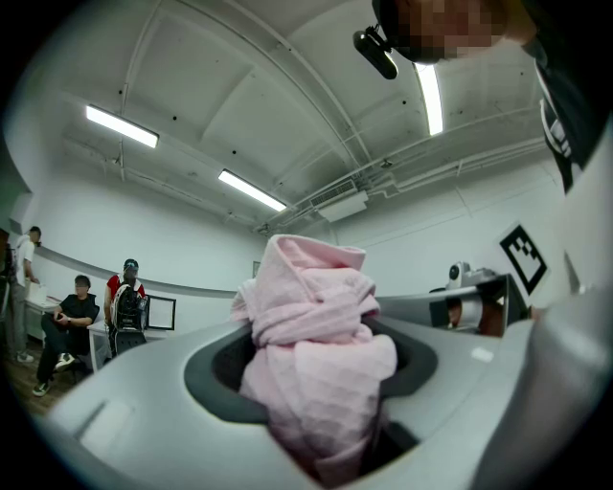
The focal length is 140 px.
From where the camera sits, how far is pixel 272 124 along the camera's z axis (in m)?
1.636

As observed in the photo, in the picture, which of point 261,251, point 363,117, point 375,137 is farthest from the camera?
point 261,251

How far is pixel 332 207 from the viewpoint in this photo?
100.19 inches

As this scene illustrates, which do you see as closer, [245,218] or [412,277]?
[412,277]

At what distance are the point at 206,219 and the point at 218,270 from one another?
1.083 metres

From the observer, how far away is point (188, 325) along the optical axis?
1854 mm

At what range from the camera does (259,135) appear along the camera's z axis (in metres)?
1.753

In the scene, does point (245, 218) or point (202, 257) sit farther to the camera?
point (245, 218)

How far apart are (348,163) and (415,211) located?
4.867ft

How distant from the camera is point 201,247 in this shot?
94.34 inches

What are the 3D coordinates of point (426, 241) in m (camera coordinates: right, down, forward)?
(1.974, -0.044, 2.027)

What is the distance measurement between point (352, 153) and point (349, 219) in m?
1.335

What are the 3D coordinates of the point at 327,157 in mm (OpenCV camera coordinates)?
(306, -1493, 2235)

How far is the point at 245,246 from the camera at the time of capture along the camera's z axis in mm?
3212

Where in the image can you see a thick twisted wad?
(311,316)

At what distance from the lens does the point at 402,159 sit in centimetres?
203.7

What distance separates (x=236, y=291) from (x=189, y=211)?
1893 mm

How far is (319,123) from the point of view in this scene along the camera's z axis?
1612 millimetres
